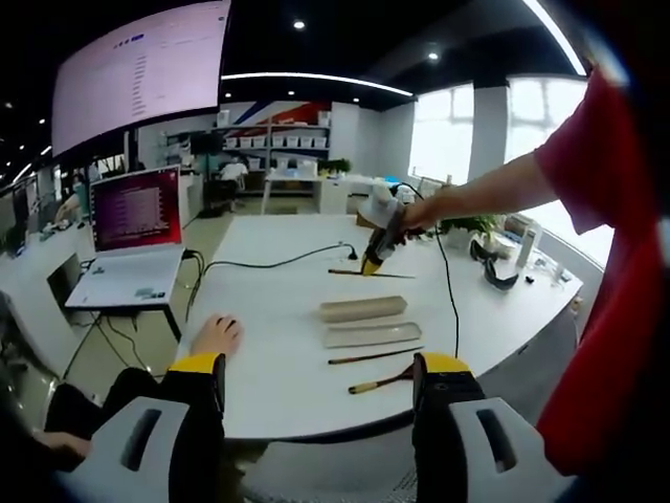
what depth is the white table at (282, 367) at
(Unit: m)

0.40 m

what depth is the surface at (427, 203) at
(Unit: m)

0.40 m

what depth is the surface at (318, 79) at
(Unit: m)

4.07 m

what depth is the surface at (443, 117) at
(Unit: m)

3.03 m

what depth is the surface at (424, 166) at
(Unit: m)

3.86 m

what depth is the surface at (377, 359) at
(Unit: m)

0.43 m

